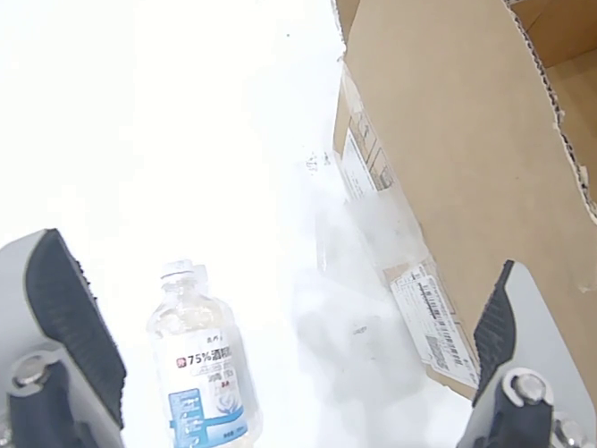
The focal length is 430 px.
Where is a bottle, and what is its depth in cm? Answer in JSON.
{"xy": [187, 330], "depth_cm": 34.6}
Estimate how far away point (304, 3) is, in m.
0.451
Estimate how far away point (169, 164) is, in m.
0.430
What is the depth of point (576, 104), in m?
0.424
